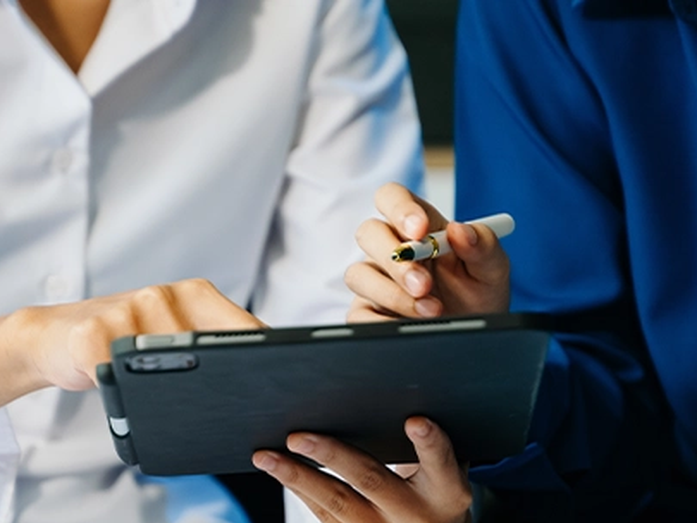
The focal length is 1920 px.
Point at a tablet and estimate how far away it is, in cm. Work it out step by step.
Location: (322, 389)
Edges: (105, 406), (539, 375)
Span in pixels = √((539 - 105)² + (406 - 375)²) = 435 px
Real span ≈ 22.6 cm
Depth = focal length · real span / span in pixels = 1920 · 22.6 / 435 = 99.8 cm
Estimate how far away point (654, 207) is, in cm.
132.9
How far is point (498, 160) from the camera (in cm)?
137.3
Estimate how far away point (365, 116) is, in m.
1.382
